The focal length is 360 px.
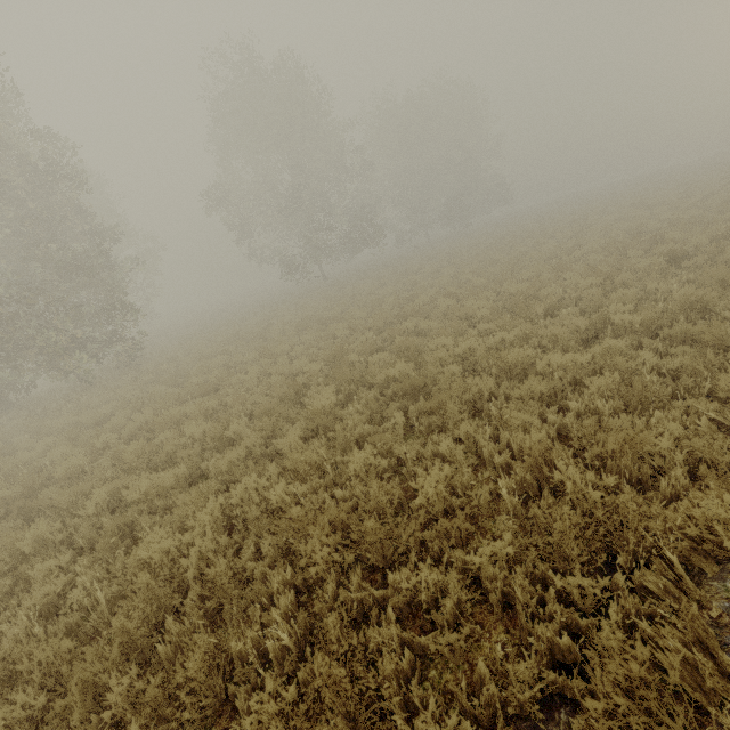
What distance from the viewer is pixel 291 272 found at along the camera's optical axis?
29734mm

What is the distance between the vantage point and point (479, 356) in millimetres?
7520

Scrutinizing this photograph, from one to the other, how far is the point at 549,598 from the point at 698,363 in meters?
4.00

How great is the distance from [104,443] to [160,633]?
7.05m

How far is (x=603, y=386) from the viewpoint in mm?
5438

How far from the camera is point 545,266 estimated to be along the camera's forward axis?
43.4ft

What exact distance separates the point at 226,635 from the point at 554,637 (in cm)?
320

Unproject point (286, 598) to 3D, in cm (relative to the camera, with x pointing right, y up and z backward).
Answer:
(-79, -235, -367)

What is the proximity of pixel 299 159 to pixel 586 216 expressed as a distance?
21.7 m

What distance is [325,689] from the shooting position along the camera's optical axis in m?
2.56

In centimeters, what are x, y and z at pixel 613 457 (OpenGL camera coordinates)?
(280, -105, -411)

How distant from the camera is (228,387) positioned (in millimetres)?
11633

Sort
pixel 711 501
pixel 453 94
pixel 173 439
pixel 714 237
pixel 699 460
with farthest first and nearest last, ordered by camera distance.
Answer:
1. pixel 453 94
2. pixel 714 237
3. pixel 173 439
4. pixel 699 460
5. pixel 711 501

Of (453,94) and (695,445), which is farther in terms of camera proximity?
(453,94)

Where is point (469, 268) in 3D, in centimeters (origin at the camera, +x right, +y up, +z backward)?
(536, 495, -1873)

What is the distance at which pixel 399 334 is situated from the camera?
11125 millimetres

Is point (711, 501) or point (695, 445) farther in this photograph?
point (695, 445)

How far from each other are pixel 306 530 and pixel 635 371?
5596mm

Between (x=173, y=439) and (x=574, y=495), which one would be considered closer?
(x=574, y=495)

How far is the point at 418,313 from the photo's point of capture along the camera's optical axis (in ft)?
42.8

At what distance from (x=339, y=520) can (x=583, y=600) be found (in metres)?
2.43

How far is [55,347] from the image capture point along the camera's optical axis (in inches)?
568

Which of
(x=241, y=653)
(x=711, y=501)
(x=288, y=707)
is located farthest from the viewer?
(x=241, y=653)
